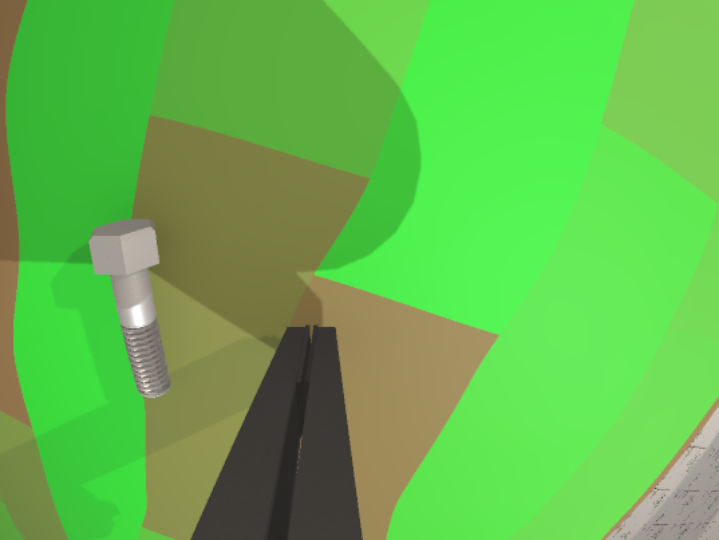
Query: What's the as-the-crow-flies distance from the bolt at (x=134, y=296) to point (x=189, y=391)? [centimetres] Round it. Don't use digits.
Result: five centimetres
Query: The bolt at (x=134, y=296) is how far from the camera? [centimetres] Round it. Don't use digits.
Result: eleven centimetres
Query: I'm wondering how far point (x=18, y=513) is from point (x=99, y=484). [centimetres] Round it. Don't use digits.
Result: thirteen centimetres
